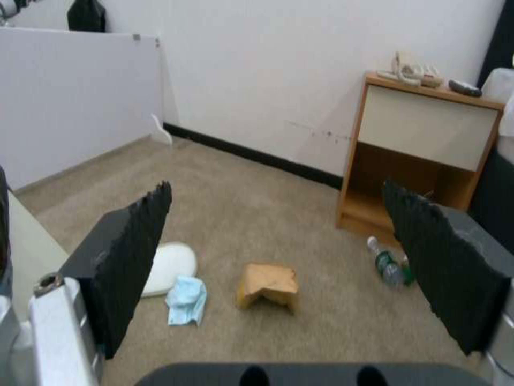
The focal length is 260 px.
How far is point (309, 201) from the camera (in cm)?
115.7
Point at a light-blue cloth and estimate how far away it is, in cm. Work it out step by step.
Pixel: (186, 298)
Endpoints: (166, 300), (205, 300)
Size in pixels = 205 - 166 = 39 px
Physical size: about 9.9 cm
Depth = focal length * physical size / size in pixels = 260 * 9.9 / 39 = 66.0 cm
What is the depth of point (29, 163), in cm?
92.6
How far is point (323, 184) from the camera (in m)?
1.301
